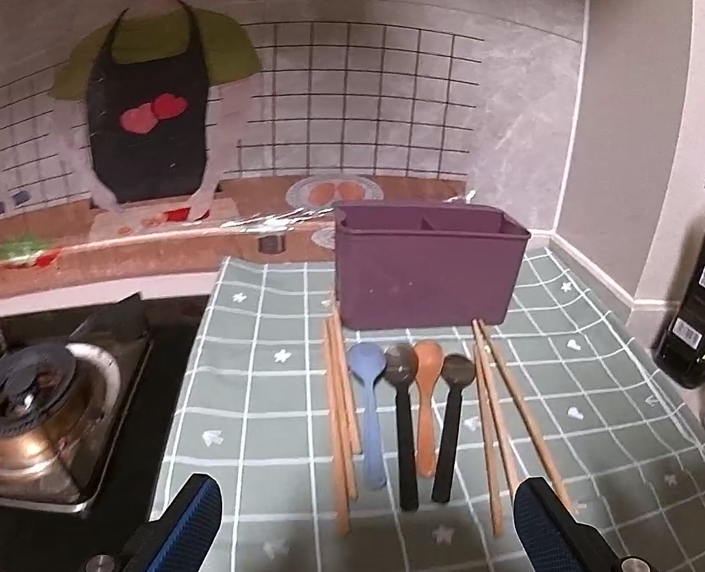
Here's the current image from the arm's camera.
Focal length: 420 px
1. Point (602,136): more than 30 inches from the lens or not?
nope
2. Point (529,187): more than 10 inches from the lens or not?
yep
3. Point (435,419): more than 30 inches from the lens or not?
nope
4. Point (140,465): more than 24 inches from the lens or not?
nope
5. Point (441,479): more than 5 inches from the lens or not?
yep
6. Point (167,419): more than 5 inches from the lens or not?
yep
